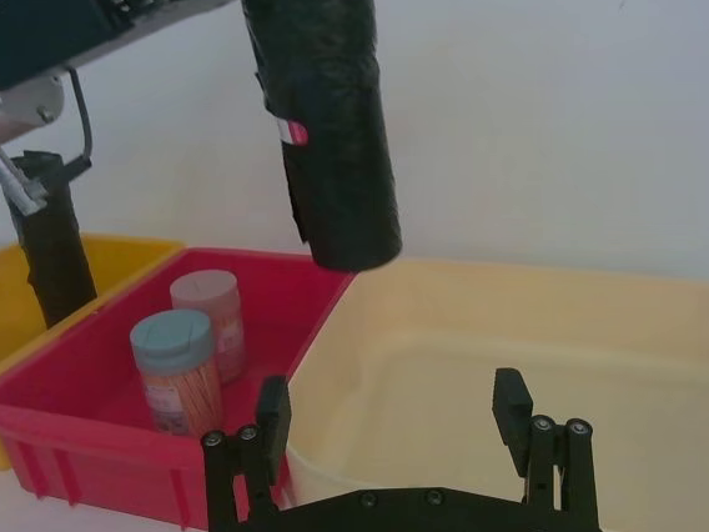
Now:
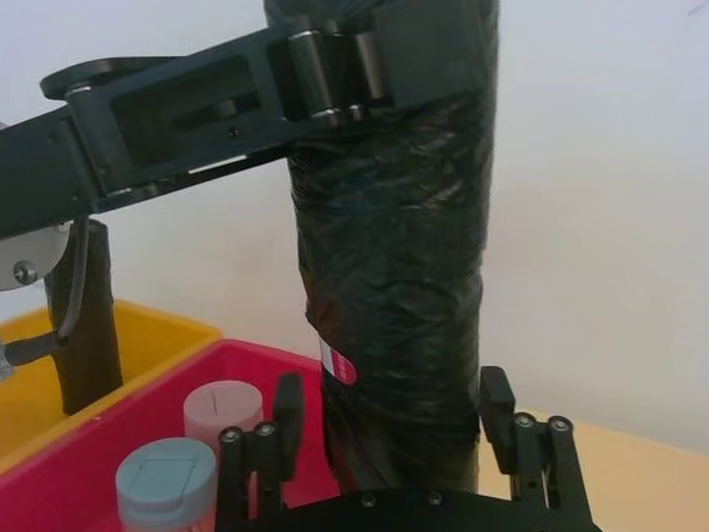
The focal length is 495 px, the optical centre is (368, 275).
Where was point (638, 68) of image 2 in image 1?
out of view
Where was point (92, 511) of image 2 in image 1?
[105, 391]
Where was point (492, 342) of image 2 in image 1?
[422, 222]
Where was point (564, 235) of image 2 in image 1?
[470, 119]
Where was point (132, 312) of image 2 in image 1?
[95, 239]
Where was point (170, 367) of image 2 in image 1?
[146, 272]
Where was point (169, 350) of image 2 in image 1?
[137, 268]
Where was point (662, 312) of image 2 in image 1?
[553, 174]
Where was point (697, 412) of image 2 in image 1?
[587, 253]
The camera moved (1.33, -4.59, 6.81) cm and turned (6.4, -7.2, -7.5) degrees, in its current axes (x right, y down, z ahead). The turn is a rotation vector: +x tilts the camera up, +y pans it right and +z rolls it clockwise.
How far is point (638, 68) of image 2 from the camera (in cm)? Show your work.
In image 1: out of view, so can't triangulate
Depth ≈ 34.1 cm
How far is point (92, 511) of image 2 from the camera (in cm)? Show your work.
In image 1: (105, 391)
Lens distortion: small
Corrected for the turn = (105, 391) rotated by (-6.4, 7.2, 7.5) degrees = (158, 412)
Disparity in y = 412 - 511 = -99 px
Pixels from centre = 412 - 275 = 137 px
Depth = (focal length * move down - pixels from centre * move ahead) / disparity = (495 * (-4.59) - 137 * 6.81) / (-99) = (-2272.05 - 932.97) / (-99) = -3205.02 / (-99) = 32.4 cm
